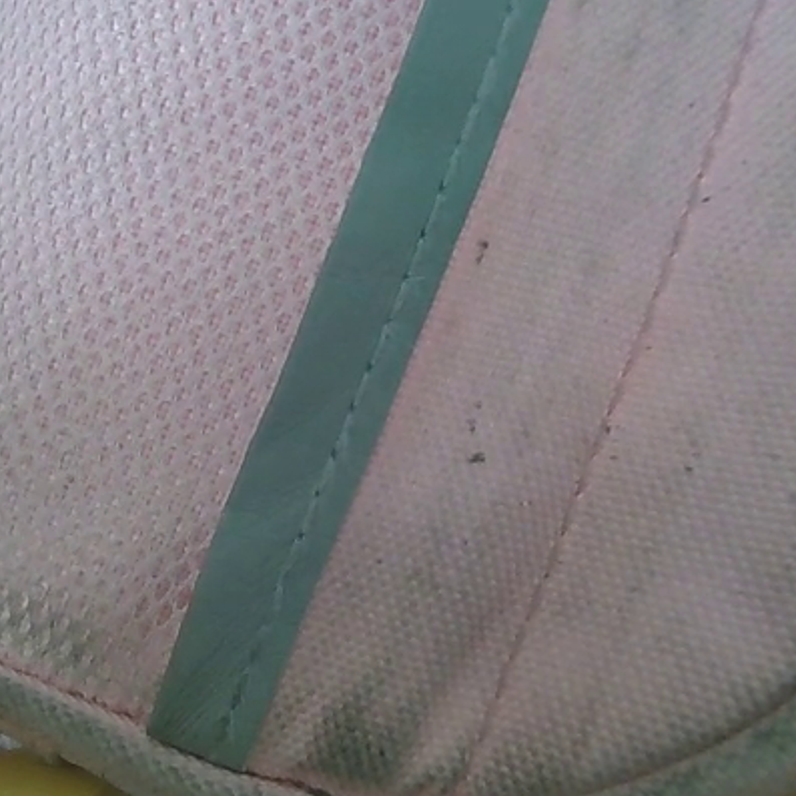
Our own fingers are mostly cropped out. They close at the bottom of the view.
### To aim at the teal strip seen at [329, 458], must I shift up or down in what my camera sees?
up

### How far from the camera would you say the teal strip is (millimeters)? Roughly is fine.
65 mm

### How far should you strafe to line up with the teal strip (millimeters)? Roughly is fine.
left 5 mm

